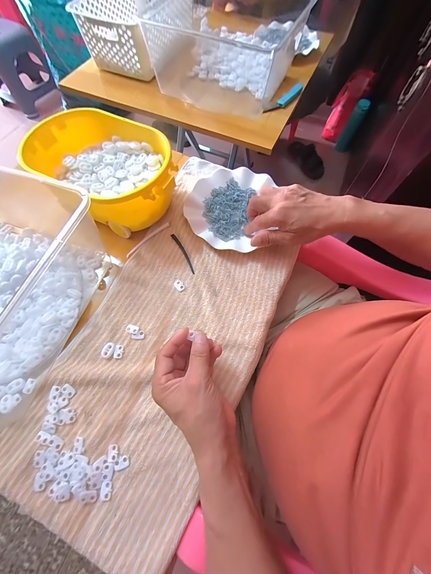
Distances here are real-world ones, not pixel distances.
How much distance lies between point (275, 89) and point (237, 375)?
2.299 feet

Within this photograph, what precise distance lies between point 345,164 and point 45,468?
5.225 feet

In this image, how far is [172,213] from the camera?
428 millimetres

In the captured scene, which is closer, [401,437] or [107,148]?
[401,437]

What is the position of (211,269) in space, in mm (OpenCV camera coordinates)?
(-7, -30, 391)

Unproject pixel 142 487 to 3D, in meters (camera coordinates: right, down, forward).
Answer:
(-0.088, 0.240, 0.276)

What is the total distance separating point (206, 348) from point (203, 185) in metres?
0.315

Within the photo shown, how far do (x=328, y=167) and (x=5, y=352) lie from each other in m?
1.482

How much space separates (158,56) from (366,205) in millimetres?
645

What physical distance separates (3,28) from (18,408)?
1.976 m

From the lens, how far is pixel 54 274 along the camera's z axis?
0.357m

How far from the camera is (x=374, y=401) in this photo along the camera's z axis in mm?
204

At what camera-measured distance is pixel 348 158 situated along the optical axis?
124.6 cm

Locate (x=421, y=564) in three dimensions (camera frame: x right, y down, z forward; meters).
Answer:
(0.125, 0.169, 0.140)

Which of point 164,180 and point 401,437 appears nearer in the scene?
point 401,437

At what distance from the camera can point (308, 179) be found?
1.204 meters

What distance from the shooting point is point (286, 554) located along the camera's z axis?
0.268m

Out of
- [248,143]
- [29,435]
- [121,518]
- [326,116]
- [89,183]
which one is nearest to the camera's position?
[121,518]

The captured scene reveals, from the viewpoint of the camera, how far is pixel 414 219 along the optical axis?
0.311 m

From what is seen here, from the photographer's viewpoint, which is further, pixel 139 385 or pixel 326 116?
pixel 326 116

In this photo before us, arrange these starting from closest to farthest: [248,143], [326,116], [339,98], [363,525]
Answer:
[363,525] → [248,143] → [339,98] → [326,116]

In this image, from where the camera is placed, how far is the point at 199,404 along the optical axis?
0.777 ft

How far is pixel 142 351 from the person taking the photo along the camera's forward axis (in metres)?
0.337
